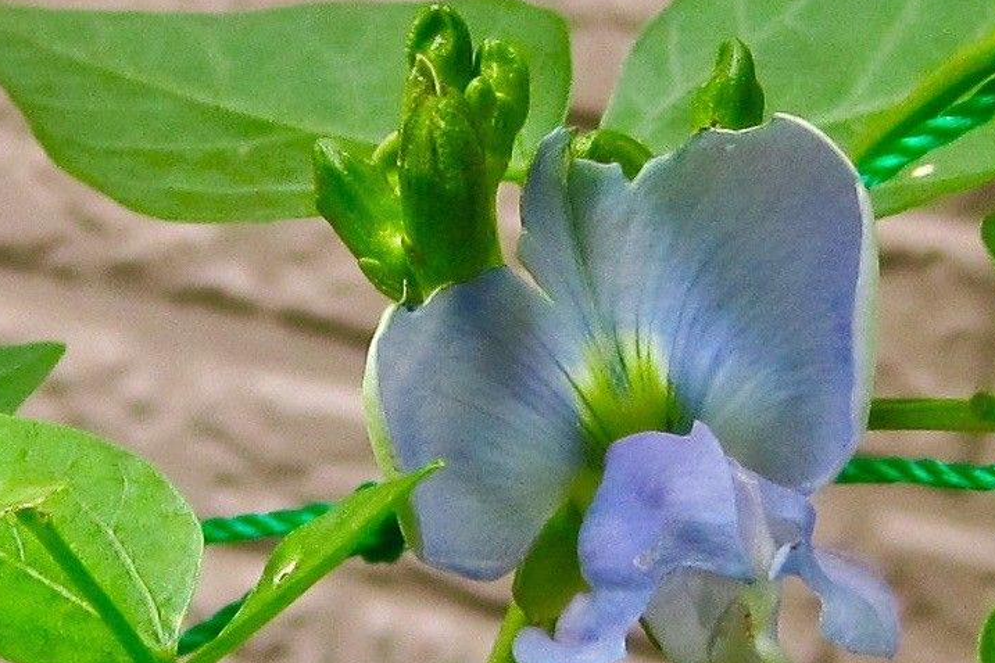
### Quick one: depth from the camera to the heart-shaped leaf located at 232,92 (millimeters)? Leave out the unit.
242

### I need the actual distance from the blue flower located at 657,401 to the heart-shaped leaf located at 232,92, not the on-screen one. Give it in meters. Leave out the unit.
0.080

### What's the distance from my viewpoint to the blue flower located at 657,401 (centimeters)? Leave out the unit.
18.0

